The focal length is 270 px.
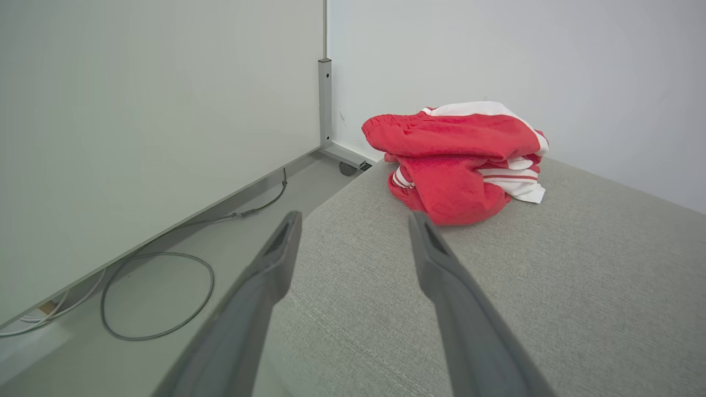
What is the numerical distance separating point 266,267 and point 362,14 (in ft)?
2.691

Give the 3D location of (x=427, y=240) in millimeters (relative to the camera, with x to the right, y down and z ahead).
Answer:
(26, 17, 91)

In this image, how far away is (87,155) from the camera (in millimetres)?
434

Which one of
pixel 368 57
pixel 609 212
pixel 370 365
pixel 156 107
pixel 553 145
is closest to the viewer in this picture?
pixel 370 365

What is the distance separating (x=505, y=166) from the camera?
0.322m

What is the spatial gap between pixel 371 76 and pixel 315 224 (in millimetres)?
602

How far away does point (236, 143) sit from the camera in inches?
26.71

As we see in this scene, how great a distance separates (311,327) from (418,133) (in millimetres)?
232

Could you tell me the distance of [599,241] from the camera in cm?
29.8

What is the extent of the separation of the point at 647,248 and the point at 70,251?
859mm

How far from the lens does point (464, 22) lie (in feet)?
1.947

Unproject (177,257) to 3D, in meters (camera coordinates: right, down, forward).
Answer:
(-0.406, 0.159, 0.625)

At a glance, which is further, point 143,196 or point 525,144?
point 143,196

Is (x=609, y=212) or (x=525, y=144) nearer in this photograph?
(x=525, y=144)

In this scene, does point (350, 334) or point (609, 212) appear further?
point (609, 212)

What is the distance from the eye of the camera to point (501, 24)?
55.5 cm

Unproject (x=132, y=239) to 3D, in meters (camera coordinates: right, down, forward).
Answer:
(-0.451, 0.102, 0.546)

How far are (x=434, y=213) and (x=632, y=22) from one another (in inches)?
21.32

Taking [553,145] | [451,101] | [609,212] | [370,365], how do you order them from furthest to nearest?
[451,101]
[553,145]
[609,212]
[370,365]

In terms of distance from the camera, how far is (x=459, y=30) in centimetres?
60.6

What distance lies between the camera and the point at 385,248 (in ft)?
0.982

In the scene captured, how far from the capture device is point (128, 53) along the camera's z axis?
42.9 centimetres

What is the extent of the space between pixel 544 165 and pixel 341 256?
37.3 centimetres
